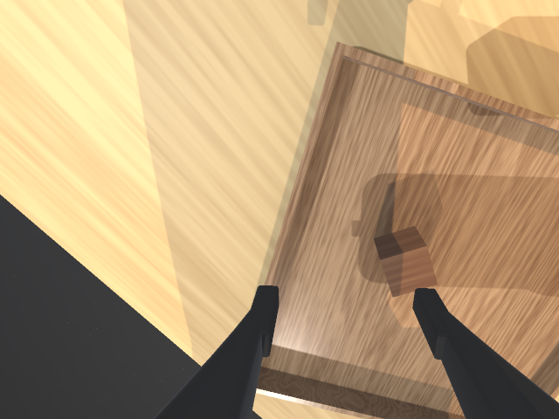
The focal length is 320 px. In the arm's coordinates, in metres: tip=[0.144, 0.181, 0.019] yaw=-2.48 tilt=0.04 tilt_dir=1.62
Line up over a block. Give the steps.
Block: pixel (405, 261)
Where the gripper would land: (339, 222)
Offset right in the picture: about 0.027 m
Offset up in the picture: about -0.008 m
Picture right, in the arm's axes = (cos(yaw), sin(yaw)) = (cos(-2.48), sin(-2.48)) = (-0.789, -0.614)
Picture up, in the arm's axes = (-sin(yaw), cos(yaw)) = (0.614, -0.789)
Move = offset right * picture right + offset up * picture up = 0.027 * (-0.789, -0.614) + (-0.008) * (0.614, -0.789) = (-0.026, -0.010) m
Goal = tip + move = (0.144, 0.181) + (-0.026, -0.010) = (0.118, 0.171) m
Length of the move = sqrt((-0.026)^2 + (-0.010)^2) = 0.028 m
Lined up before moving (within 0.02 m)? 0.028 >= 0.02, so no
